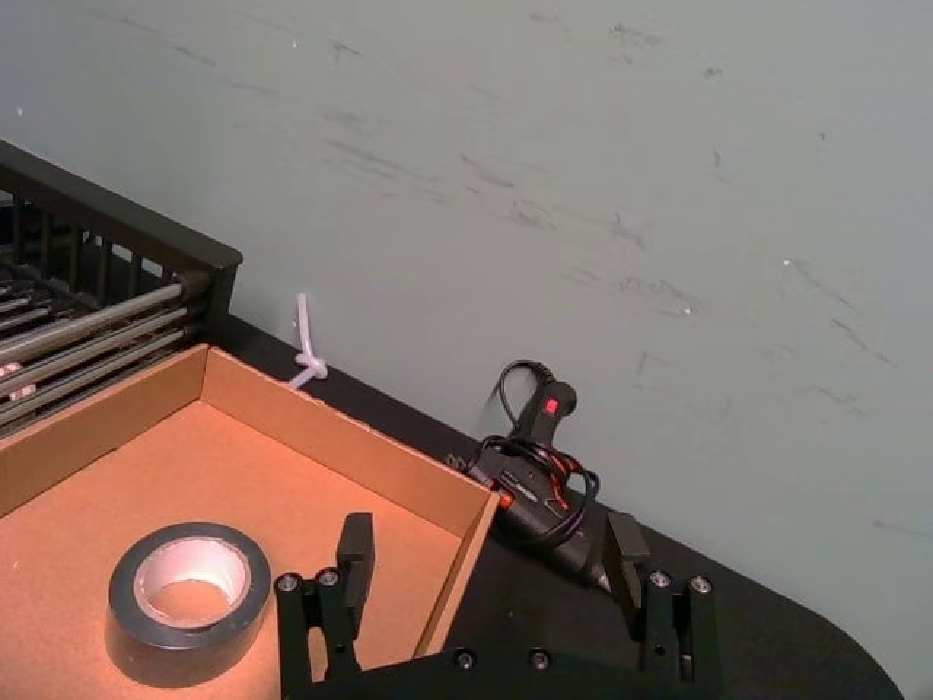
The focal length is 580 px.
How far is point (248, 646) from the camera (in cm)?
23.8
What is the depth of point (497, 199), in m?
0.38
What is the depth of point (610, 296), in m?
0.38
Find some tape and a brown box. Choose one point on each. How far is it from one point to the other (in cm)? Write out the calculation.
Tape: at (177, 645), depth ≈ 20.6 cm
Brown box: at (198, 438), depth ≈ 33.3 cm
Difference in the image plane ≈ 7.7 cm
Depth difference = 33.3 - 20.6 = 12.7 cm
Straight-line distance = sqrt(difference in the image plane^2 + depth difference^2) = sqrt(7.7^2 + 12.7^2) = 14.9 cm
